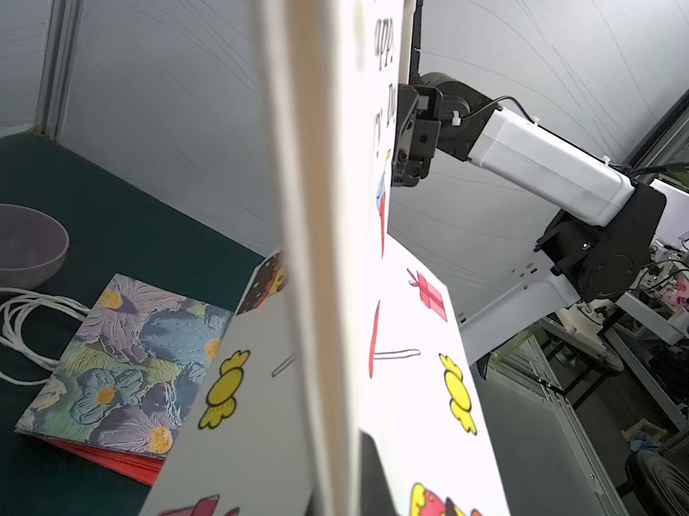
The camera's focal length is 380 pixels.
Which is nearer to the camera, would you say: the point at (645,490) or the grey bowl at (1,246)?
The grey bowl at (1,246)
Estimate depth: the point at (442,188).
0.733 m
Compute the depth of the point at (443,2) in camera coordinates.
0.603 m
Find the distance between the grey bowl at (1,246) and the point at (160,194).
0.349 m
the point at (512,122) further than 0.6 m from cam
No
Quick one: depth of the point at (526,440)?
0.746 m
